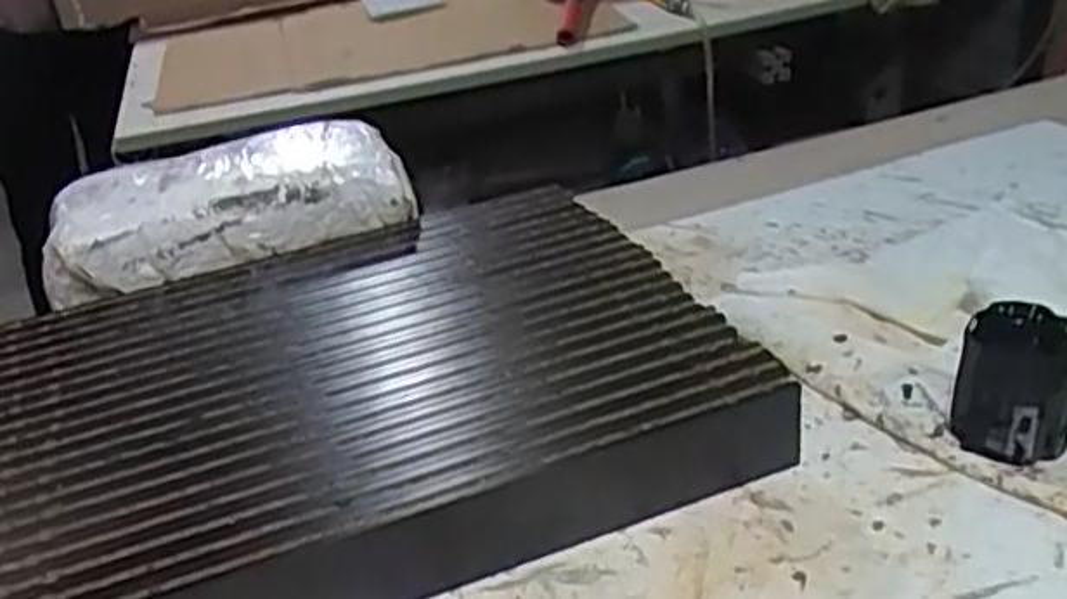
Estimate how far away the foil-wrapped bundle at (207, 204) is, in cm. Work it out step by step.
Endpoints: (42, 248), (404, 163)
Actual span ≈ 26.6 cm
Span in pixels = √((404 - 42)² + (248 - 163)²) = 372 px
Focal length ≈ 1030 px
Depth = focal length · actual span / span in pixels = 1030 · 26.6 / 372 = 73.7 cm
